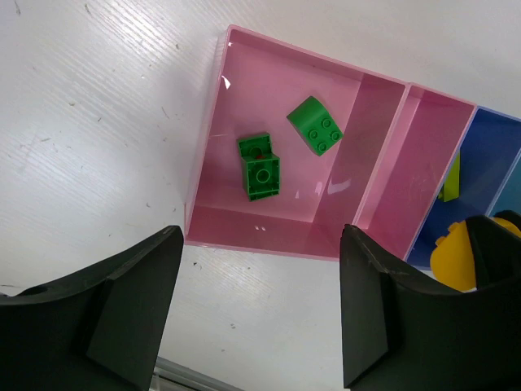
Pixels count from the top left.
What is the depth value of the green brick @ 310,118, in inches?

11.7 inches

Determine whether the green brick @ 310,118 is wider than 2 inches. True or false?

False

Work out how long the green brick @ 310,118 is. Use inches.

1.9 inches

